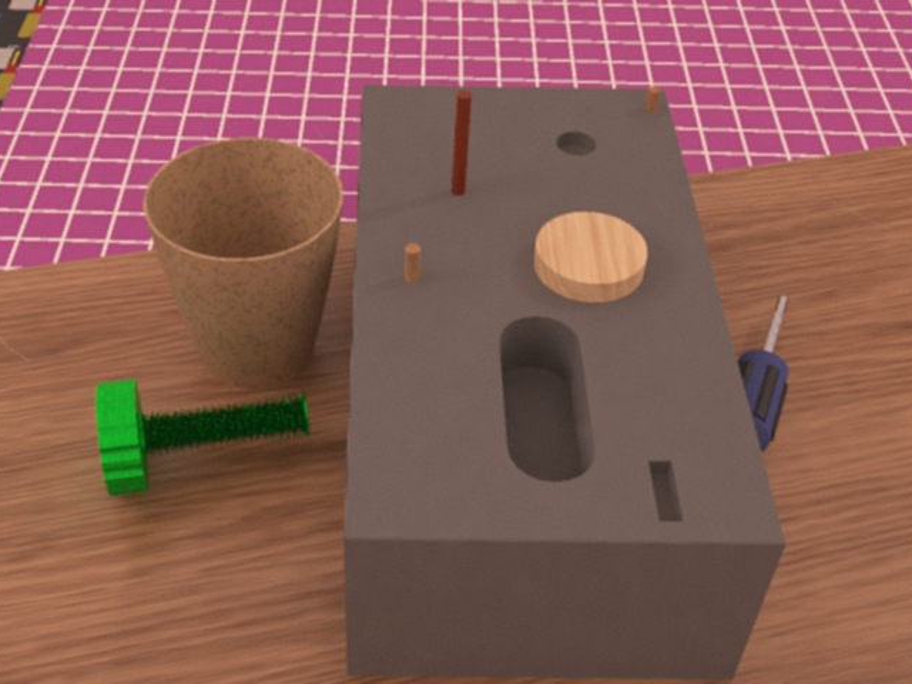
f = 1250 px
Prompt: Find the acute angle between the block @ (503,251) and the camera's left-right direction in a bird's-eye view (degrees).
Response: 88 degrees

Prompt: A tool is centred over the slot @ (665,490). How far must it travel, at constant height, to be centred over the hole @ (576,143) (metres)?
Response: 0.16 metres

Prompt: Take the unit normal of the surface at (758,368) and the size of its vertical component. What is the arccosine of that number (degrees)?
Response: 8 degrees

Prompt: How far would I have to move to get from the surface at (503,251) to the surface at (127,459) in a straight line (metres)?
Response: 0.14 metres

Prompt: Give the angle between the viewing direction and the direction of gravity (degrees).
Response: 45 degrees

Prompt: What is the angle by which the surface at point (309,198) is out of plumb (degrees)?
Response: 8 degrees

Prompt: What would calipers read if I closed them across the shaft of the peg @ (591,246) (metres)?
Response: 0.04 metres

